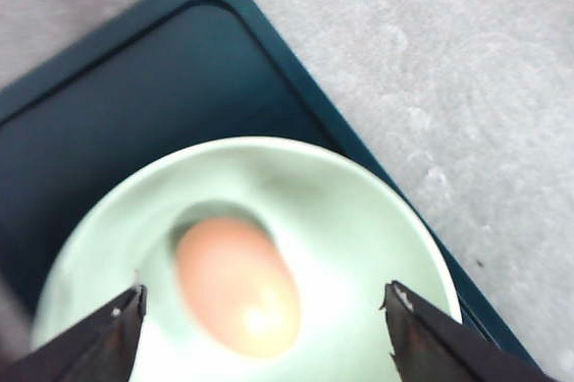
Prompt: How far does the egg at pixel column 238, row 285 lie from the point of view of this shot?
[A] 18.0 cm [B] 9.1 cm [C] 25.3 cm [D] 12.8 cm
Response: A

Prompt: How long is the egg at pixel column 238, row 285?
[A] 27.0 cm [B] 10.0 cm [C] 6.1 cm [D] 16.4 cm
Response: C

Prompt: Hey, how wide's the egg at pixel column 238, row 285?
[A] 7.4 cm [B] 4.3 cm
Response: B

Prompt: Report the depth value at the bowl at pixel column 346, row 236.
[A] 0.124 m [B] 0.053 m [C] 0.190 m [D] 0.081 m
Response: C

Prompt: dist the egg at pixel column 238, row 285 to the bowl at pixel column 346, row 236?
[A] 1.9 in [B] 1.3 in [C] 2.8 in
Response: A

